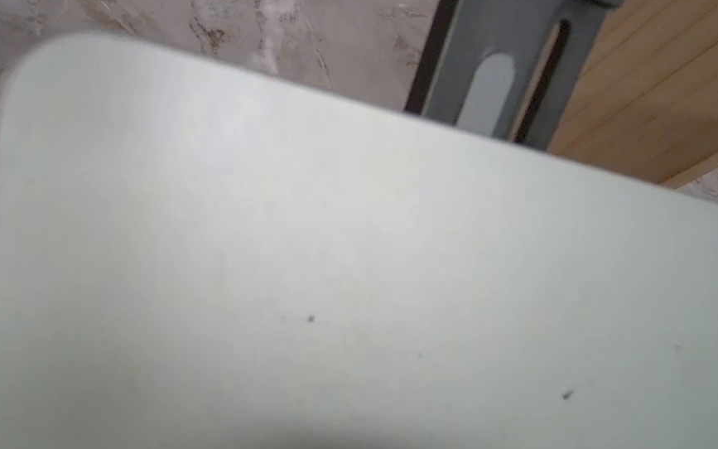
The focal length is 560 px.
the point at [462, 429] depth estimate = 9.6cm.
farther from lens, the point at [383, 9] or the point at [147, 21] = The point at [383, 9].
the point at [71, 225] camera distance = 6.1cm.
